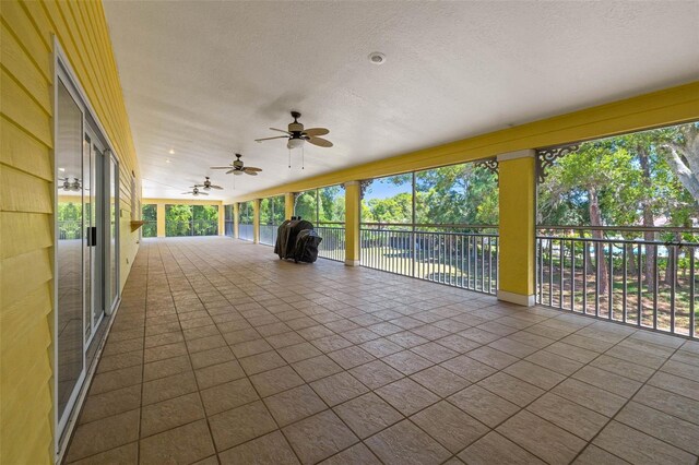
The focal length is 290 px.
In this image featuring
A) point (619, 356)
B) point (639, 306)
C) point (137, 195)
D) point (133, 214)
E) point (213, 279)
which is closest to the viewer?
point (619, 356)

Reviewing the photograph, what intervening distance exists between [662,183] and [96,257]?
7.22 metres

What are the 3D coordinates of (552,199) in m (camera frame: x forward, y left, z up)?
(5.71, -3.95, 0.65)

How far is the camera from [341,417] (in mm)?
1674

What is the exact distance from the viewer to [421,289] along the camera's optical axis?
4719 mm

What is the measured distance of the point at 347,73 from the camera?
9.02ft

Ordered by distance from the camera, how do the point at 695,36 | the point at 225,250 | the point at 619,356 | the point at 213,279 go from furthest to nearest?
the point at 225,250 > the point at 213,279 > the point at 619,356 > the point at 695,36

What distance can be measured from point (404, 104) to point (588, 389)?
3055mm

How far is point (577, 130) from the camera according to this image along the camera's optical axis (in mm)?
3381

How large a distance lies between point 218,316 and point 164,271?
11.9 ft

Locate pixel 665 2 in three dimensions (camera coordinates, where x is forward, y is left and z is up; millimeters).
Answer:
(1780, -1920, 1396)

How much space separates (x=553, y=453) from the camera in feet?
4.69

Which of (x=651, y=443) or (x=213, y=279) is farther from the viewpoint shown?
(x=213, y=279)

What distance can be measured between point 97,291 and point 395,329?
3.05 m

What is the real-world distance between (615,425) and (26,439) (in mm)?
2678

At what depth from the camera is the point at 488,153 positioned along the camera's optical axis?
427 centimetres

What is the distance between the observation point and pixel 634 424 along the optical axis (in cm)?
165

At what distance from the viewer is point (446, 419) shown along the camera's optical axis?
1.67 metres

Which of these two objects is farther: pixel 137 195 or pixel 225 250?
pixel 225 250

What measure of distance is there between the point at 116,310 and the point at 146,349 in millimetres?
1421

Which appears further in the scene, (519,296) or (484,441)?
(519,296)

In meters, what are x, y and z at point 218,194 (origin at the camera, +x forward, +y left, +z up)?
(14.67, 6.53, 1.89)

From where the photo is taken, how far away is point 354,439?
151 centimetres
